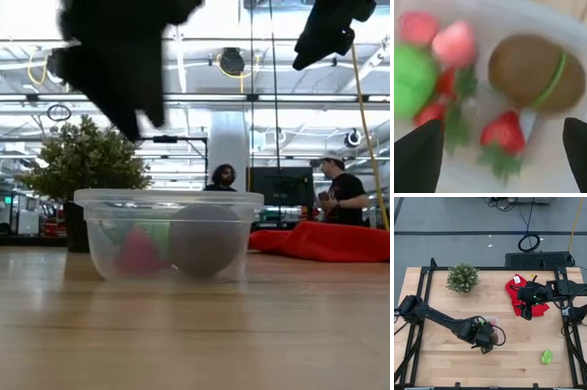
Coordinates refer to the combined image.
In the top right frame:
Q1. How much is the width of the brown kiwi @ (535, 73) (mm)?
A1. 61

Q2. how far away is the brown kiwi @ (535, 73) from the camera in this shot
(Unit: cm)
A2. 15.8

